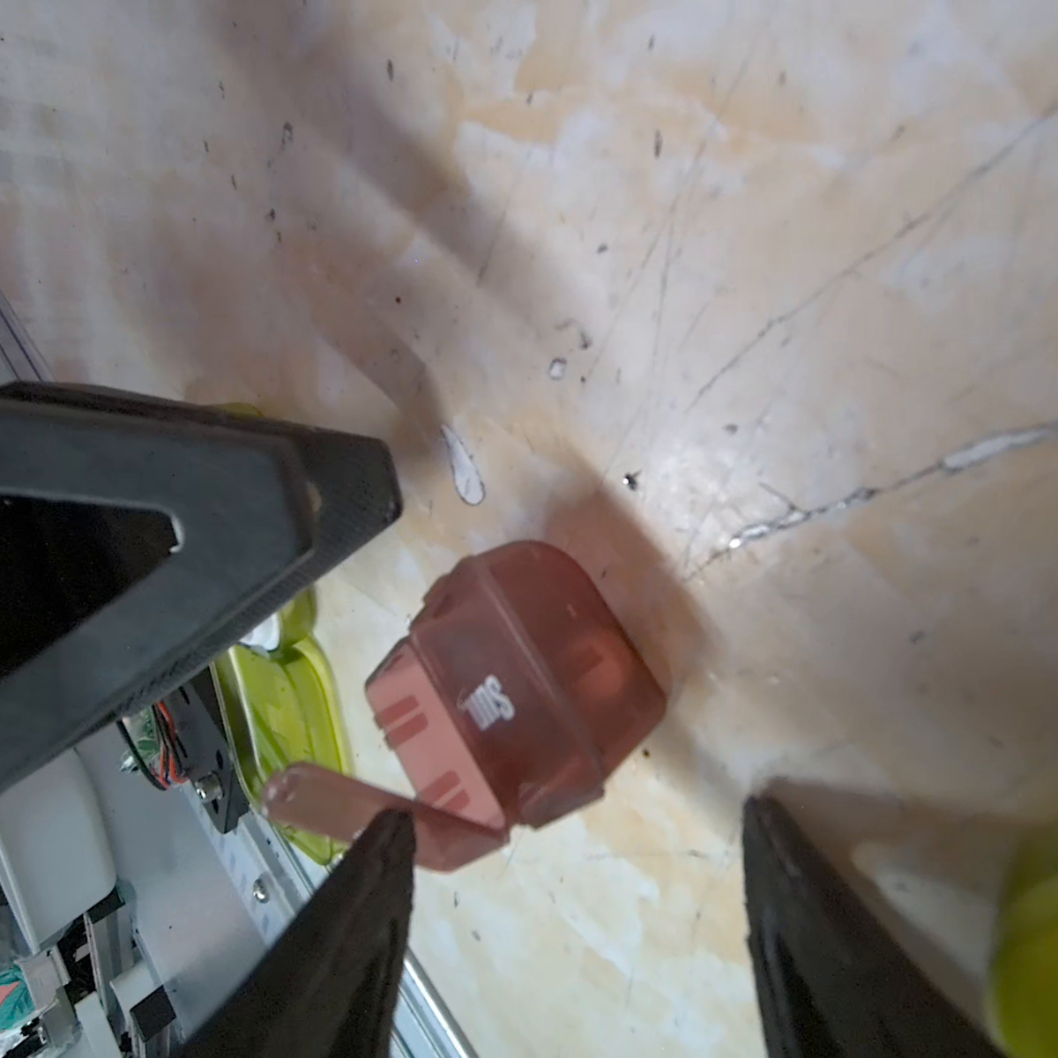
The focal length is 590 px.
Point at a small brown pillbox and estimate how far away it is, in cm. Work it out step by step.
Position in the image: (516, 677)
Opposite edges: (385, 657), (570, 810)
Span in pixels = √((570 - 385)² + (810 - 657)²) = 240 px
Real span ≈ 3.9 cm
Distance = focal length × real span / span in pixels = 590 × 3.9 / 240 = 9.6 cm
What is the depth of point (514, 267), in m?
0.10
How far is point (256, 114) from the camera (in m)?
0.14
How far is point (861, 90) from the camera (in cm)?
6.7
